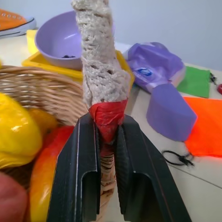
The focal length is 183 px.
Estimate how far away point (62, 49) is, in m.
0.350
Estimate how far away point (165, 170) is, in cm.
6.1
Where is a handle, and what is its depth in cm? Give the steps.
Position in the image: (101, 60)
Edges: (83, 73), (121, 68)
Size in pixels = √((121 - 83)² + (73 - 68)²) = 38 px
Real size ≈ 1.7 cm
Depth = focal length · real size / size in pixels = 183 · 1.7 / 38 = 8.2 cm
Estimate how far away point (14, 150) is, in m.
0.170
